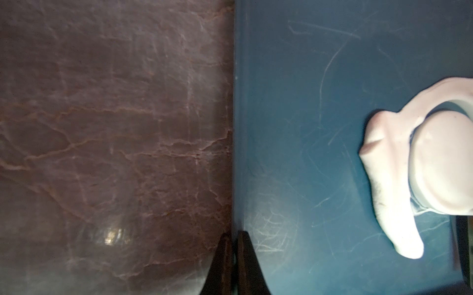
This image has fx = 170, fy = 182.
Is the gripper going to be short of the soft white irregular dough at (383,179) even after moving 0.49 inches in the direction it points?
Yes

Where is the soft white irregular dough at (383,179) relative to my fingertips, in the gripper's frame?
Move 0.097 meters to the right, 0.022 meters up and 0.024 meters forward.

